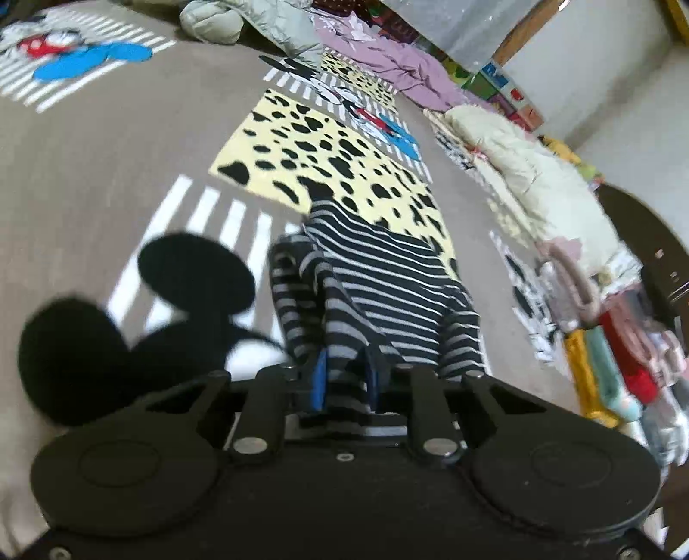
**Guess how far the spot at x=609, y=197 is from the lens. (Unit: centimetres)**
117.7 cm.

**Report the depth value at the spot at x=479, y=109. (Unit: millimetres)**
994 mm.

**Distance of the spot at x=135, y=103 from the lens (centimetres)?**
Approximately 22.6 cm.

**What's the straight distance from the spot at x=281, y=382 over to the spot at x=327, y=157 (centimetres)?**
Best guess: 32.8 cm.

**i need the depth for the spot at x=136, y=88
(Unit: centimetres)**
23.7 cm, roughly.

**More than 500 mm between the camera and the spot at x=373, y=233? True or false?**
False.

